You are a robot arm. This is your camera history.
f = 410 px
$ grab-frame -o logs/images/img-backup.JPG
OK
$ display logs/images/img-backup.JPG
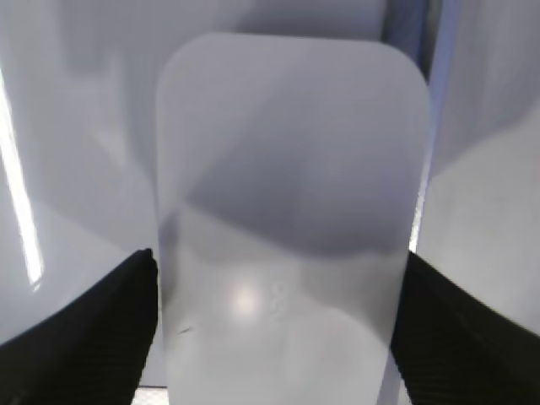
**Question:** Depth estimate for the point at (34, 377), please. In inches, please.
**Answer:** Estimated at 2.5 in.

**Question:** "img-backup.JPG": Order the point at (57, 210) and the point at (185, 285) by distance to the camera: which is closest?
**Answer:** It's the point at (185, 285).

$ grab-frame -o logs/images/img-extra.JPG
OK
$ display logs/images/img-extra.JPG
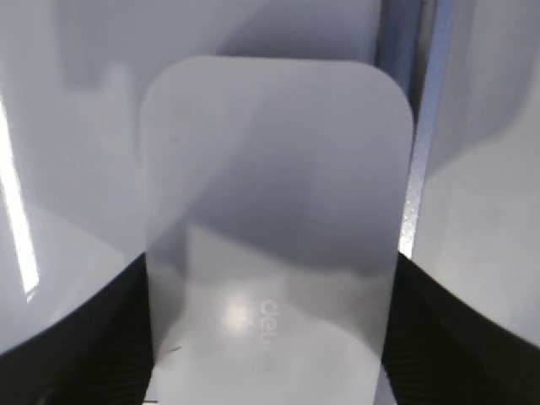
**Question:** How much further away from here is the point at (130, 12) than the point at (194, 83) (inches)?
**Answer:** It's 1.0 in farther away.

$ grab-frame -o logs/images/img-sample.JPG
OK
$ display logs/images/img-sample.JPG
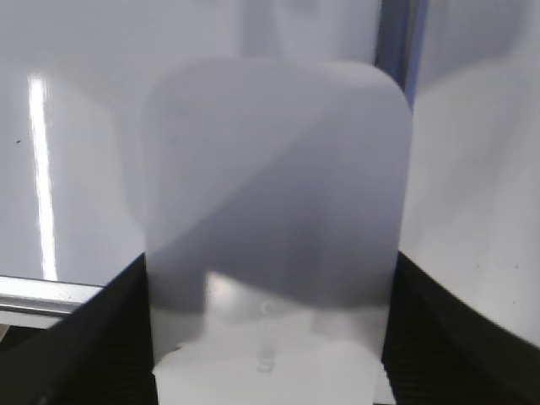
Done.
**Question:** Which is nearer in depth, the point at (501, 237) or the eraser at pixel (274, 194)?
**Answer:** It looks like the eraser at pixel (274, 194) is nearer.

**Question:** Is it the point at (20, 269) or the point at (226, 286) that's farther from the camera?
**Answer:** Probably the point at (20, 269).

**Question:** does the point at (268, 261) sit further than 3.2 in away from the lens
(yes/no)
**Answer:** yes

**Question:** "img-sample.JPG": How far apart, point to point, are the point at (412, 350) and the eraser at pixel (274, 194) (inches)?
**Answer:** It comes to 1.9 in.

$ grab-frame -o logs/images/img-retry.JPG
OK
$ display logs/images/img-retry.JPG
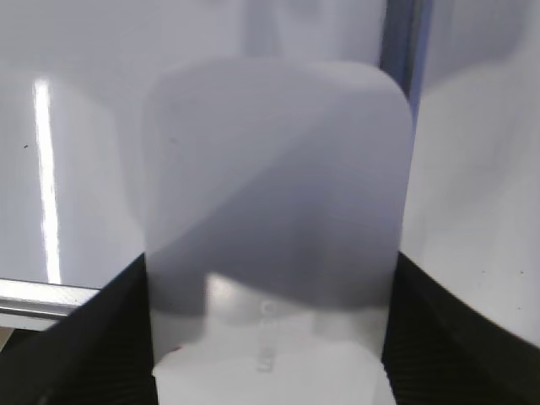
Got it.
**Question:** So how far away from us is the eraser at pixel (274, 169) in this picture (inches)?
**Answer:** Looks like 3.7 in.

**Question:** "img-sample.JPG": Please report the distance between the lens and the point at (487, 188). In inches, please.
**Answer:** Depth: 7.6 in.

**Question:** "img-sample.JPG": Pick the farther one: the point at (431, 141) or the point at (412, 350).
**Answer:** Probably the point at (431, 141).

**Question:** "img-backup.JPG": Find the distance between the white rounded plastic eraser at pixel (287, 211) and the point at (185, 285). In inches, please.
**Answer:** It's about 1.3 in.

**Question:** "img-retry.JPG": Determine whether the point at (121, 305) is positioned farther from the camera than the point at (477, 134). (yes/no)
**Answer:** no

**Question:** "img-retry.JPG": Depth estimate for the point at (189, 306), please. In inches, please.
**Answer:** Around 4.0 in.

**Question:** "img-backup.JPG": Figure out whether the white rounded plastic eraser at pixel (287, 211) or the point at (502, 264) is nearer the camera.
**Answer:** That's the white rounded plastic eraser at pixel (287, 211).

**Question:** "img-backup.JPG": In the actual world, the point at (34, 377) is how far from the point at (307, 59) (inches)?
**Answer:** Somewhere around 3.0 in.

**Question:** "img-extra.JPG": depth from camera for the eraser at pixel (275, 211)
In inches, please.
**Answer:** Looks like 3.8 in.

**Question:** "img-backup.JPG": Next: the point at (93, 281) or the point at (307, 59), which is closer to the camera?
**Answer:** The point at (307, 59), it seems.

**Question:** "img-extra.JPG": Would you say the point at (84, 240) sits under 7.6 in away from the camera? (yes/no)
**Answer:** yes

